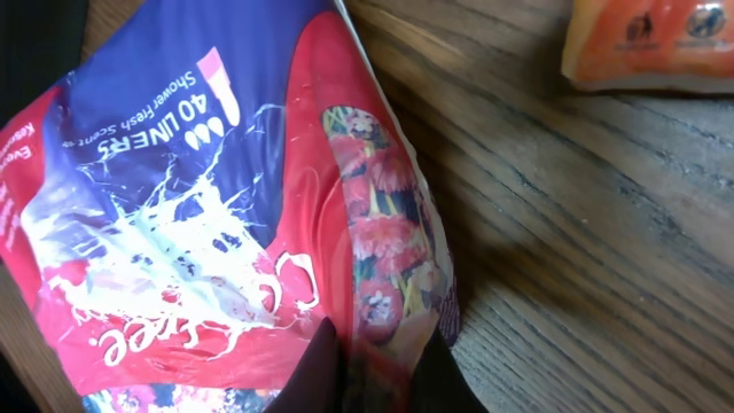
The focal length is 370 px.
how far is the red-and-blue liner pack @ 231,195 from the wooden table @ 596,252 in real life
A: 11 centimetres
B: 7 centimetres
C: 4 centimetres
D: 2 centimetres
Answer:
A
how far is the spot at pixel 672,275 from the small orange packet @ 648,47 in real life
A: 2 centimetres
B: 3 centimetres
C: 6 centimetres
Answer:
C
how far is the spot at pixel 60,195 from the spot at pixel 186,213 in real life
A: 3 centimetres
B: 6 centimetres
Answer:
B
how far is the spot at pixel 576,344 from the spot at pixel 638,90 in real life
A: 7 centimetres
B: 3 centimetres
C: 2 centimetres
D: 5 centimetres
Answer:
A
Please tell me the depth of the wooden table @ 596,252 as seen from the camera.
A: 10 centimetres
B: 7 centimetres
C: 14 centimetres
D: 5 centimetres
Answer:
A
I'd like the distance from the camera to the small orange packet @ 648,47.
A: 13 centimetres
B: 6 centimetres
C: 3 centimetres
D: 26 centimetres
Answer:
B
